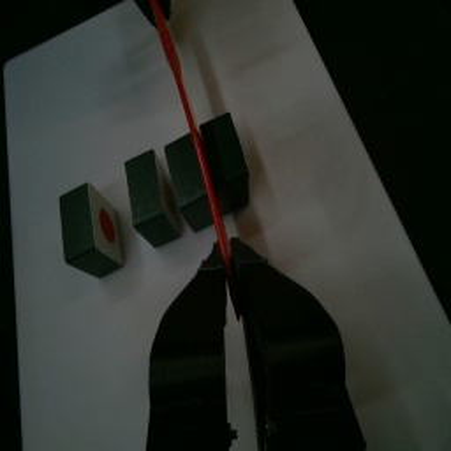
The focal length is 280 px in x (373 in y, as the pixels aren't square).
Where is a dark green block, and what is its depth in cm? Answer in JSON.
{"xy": [92, 249], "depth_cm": 16.7}
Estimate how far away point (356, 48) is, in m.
0.208
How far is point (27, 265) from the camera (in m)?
0.199
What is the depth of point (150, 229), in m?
0.171
